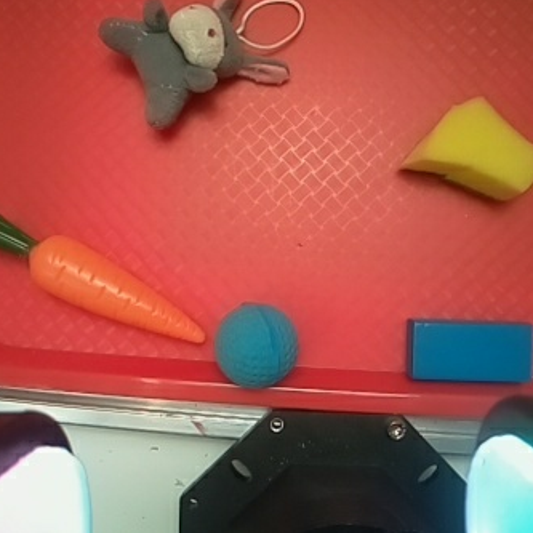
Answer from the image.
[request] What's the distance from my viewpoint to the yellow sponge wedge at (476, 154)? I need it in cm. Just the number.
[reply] 26.3
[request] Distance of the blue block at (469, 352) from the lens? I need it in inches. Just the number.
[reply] 10.5
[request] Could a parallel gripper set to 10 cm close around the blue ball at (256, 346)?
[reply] Yes.
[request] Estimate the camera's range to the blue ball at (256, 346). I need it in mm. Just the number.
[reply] 250
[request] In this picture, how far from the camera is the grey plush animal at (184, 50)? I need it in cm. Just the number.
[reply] 26.3
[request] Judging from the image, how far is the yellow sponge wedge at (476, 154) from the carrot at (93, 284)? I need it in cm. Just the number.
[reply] 20.4
